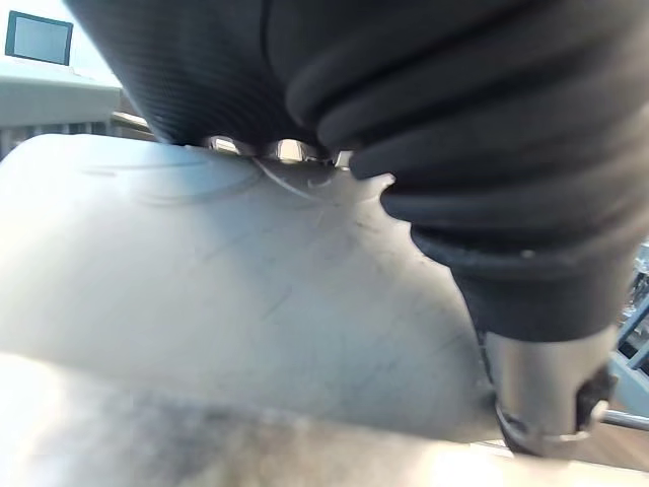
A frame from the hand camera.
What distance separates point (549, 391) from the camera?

Point (549, 391) sits about 6.0 cm away.

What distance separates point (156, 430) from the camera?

Point (156, 430) sits about 7.1 cm away.

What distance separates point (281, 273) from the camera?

Point (281, 273) sits about 8.9 cm away.

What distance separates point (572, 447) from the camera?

Point (572, 447) sits about 6.6 cm away.

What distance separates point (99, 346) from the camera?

Point (99, 346) sits about 7.9 cm away.

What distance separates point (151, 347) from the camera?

Point (151, 347) sits about 7.9 cm away.

